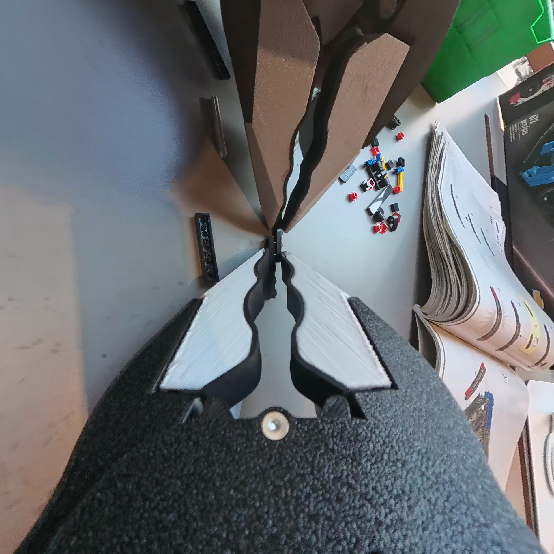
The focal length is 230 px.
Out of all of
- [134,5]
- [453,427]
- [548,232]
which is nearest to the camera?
[453,427]

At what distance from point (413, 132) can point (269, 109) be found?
25.9cm

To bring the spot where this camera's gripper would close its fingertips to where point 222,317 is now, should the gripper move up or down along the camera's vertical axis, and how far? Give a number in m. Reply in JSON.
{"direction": "down", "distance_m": 0.029}

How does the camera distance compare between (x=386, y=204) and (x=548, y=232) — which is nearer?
(x=386, y=204)

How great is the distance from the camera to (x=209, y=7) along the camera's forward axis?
0.518 feet

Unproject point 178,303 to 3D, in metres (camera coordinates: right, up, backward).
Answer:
(-0.053, -0.014, -0.124)

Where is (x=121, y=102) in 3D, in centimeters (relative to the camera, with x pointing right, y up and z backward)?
(-8.3, 9.3, -12.3)

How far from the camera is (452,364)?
20.0 centimetres

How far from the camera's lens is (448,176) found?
10.86 inches

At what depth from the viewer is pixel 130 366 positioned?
6.9 centimetres

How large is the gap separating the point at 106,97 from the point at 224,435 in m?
0.16

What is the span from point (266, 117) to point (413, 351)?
11.0cm

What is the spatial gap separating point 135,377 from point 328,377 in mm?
55

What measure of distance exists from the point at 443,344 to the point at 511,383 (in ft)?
0.44

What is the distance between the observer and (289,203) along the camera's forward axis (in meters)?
0.15

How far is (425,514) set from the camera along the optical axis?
0.131 ft

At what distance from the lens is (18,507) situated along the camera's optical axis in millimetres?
87

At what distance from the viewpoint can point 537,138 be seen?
400 mm

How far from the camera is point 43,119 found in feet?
0.35

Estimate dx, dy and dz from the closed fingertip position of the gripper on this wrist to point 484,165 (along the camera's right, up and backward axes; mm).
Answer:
(338, 167, -225)

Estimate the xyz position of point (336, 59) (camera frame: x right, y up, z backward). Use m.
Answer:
(0.026, 0.095, -0.101)

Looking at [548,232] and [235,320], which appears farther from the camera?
[548,232]

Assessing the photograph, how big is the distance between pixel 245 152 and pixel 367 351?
146 millimetres

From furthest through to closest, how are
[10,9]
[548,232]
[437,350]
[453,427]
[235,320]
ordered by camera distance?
[548,232], [437,350], [10,9], [235,320], [453,427]

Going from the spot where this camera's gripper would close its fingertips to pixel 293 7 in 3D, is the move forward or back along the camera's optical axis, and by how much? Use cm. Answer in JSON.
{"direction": "back", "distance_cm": 7.0}

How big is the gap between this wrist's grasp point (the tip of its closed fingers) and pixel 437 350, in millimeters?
160

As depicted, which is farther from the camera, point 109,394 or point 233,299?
point 233,299
